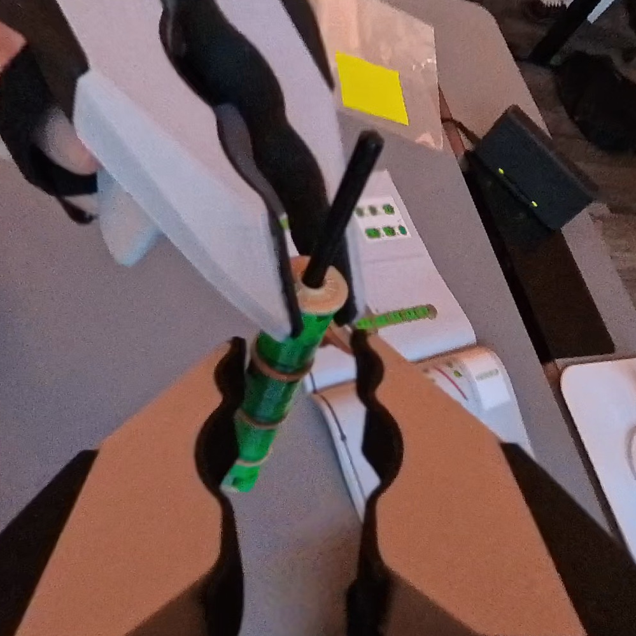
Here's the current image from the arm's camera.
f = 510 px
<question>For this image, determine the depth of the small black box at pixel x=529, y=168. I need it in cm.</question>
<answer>57.2</answer>
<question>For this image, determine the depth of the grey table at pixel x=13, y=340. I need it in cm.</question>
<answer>31.0</answer>
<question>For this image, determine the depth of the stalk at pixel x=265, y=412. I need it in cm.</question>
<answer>13.9</answer>
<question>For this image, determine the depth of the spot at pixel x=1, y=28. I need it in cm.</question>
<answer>14.8</answer>
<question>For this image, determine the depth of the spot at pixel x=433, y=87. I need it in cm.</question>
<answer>63.4</answer>
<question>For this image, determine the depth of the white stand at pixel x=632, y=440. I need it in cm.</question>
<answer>47.0</answer>
